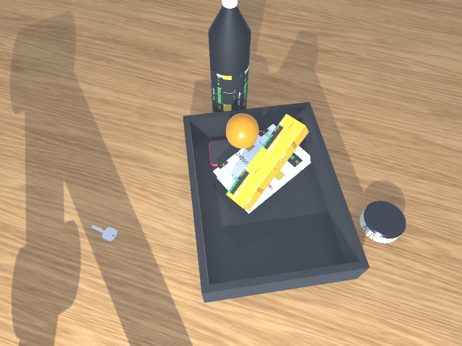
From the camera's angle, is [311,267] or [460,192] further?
[460,192]

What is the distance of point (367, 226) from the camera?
0.717 m

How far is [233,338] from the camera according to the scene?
633mm

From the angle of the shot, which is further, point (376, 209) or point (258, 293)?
point (376, 209)

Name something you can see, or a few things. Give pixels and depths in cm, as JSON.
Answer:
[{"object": "bottle", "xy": [229, 58], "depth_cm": 72.4}, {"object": "box", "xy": [268, 162], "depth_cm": 68.0}]

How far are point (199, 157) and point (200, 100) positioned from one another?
18.5cm

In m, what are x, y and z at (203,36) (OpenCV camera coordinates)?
(-0.085, -0.416, 1.073)

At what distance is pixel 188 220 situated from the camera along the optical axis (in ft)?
2.471

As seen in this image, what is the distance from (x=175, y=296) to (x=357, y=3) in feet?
3.534

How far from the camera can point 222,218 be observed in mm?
752

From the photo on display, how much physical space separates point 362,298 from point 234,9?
59.8cm

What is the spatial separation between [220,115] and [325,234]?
0.350m

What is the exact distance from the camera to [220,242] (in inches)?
28.51

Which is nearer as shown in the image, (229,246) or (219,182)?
(229,246)

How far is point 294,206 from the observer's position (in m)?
0.768

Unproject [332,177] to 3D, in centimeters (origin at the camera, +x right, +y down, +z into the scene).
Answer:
(20.8, 1.0, 72.4)

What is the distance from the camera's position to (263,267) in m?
0.698

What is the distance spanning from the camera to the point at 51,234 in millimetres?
734
